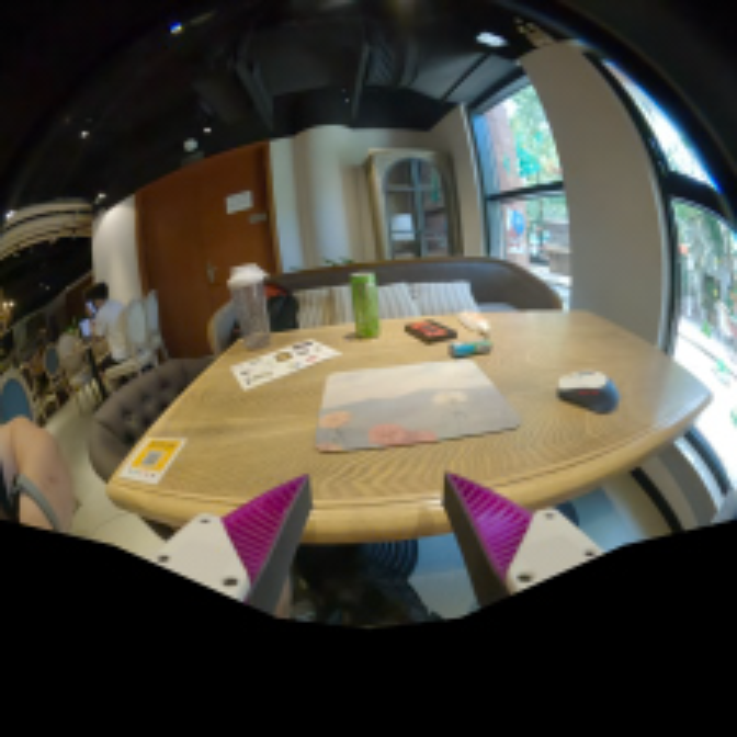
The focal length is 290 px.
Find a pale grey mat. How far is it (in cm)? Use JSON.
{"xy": [416, 403], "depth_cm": 40.0}
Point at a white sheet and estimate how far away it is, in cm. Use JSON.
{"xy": [284, 363], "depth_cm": 59.8}
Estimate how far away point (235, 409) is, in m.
0.436
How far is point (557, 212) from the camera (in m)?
1.431
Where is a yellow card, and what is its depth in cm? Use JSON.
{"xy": [152, 455], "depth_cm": 32.6}
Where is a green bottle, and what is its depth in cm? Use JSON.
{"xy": [363, 304], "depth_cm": 65.2}
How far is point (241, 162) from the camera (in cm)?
249.2
